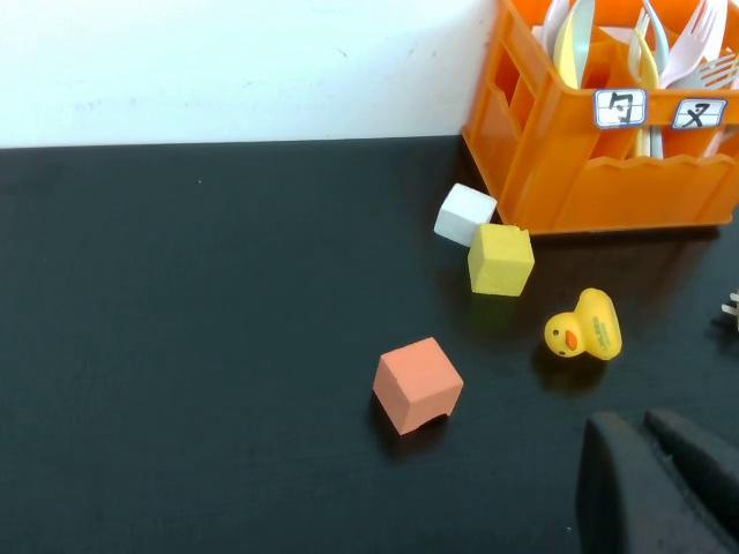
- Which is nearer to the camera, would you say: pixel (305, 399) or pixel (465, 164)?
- pixel (305, 399)
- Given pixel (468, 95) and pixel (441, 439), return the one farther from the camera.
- pixel (468, 95)
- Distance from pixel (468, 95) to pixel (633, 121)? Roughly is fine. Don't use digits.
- eight inches
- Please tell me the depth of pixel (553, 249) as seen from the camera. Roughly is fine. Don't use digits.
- twenty-three inches
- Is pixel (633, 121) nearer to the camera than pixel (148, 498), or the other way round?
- pixel (148, 498)
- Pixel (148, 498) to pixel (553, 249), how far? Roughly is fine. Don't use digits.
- fourteen inches
